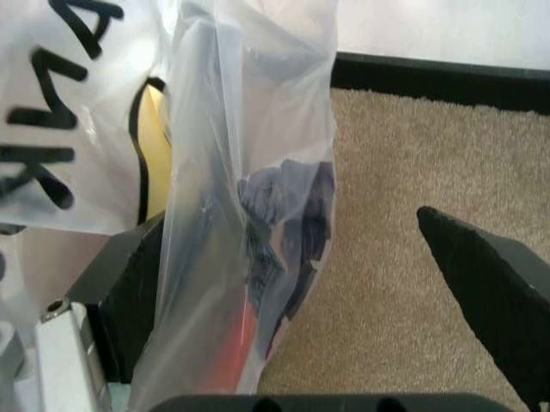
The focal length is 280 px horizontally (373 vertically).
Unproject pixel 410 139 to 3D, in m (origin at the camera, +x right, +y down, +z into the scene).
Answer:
(0.199, -0.074, 0.402)

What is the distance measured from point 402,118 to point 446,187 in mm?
100

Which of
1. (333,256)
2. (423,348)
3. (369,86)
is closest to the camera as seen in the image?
(423,348)

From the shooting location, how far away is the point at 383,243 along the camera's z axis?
36.4cm

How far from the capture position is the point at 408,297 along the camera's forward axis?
0.336m

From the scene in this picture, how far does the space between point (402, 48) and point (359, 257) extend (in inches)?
8.73

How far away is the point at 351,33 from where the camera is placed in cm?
39.3

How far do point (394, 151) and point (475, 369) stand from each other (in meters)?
0.223

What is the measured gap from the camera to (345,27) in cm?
38.9

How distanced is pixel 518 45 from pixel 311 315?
0.344m

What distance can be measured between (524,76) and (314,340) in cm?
35.8

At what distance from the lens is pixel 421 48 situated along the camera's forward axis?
368 mm

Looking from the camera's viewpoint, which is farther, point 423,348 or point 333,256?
point 333,256

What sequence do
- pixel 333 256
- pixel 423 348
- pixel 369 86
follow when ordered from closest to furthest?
1. pixel 423 348
2. pixel 333 256
3. pixel 369 86

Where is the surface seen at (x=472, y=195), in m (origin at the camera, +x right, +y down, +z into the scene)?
(0.258, -0.012, 0.358)

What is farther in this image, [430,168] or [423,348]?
[430,168]

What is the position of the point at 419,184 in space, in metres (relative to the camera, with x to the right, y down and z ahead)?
(0.200, -0.023, 0.378)

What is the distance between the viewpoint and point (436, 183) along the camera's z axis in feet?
1.227

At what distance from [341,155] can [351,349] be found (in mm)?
205

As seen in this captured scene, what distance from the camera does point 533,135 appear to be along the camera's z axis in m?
0.361

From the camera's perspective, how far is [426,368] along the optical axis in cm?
30.8

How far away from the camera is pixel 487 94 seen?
14.73 inches
